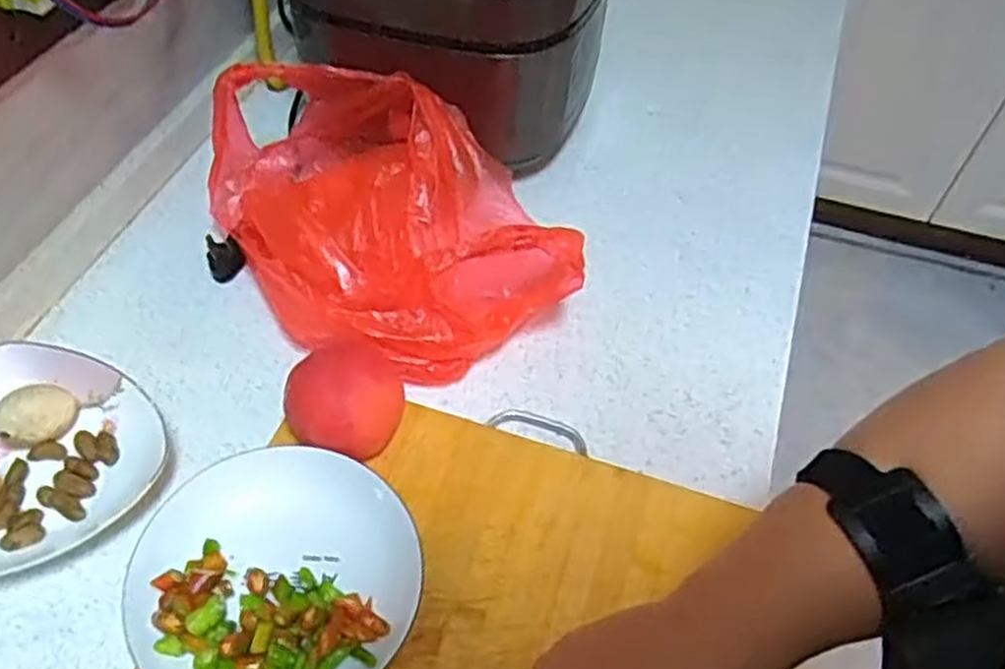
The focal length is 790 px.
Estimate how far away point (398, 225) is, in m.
0.590
